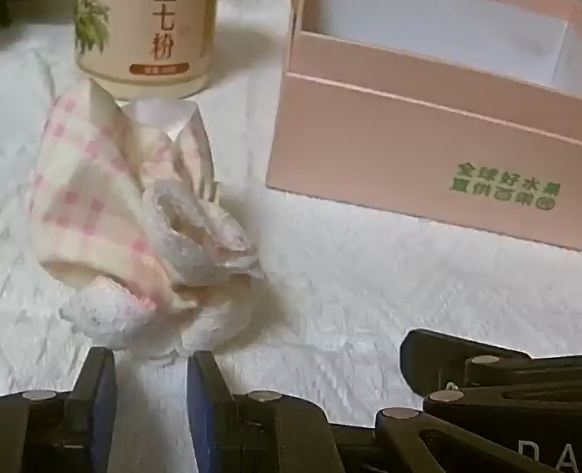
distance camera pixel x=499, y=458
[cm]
8.3 cm

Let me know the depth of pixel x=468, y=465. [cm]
8.6 cm

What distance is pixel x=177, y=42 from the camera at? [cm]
28.7 cm

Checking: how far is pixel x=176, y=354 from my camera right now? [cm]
17.5 cm

